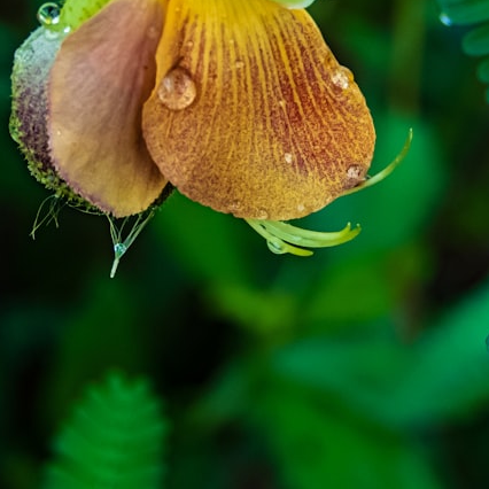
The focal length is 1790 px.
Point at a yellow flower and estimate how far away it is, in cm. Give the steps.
Location: (194, 77)
Endpoints: (67, 1), (366, 180)
Apparent size = sqrt((366 - 67)**2 + (180 - 1)**2) = 348 px
Actual size ~ 2.0 cm
Depth = focal length * actual size / apparent size = 1790 * 2.0 / 348 = 10.3 cm
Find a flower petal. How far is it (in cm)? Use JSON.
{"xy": [253, 102], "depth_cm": 10.3}
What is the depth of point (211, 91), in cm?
10.3
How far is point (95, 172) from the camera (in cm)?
10.2
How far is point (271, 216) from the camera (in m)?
0.103
